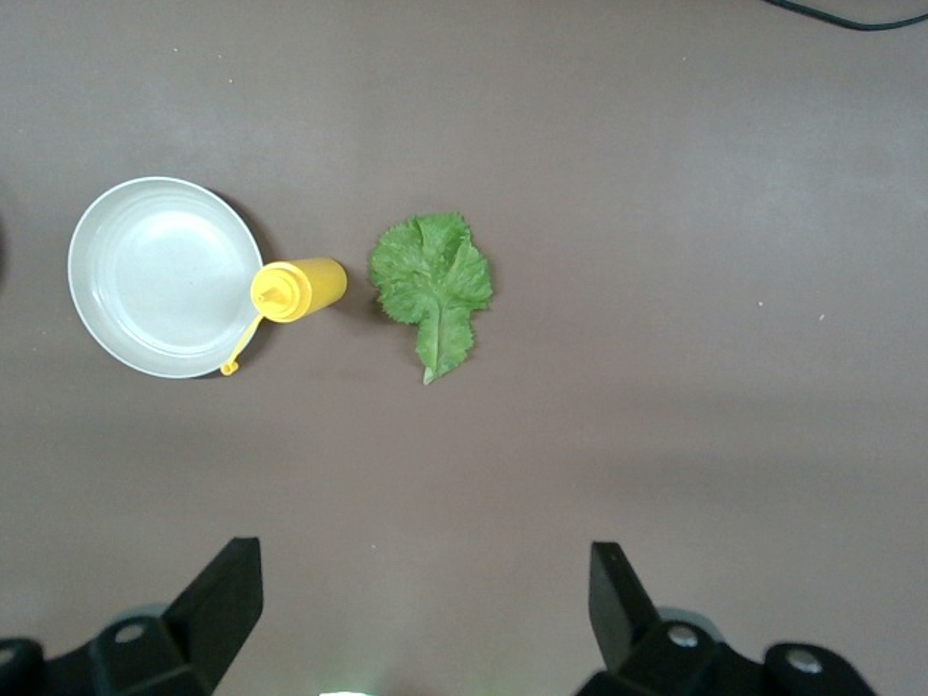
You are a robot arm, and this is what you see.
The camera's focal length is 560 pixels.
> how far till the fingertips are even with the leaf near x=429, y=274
Around 40.2 centimeters.
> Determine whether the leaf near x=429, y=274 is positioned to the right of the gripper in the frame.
No.
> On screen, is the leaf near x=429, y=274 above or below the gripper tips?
Above.
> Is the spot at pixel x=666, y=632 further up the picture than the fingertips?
No.
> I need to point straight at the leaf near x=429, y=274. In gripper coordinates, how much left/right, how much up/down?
Left 2.3 centimeters, then up 8.8 centimeters.
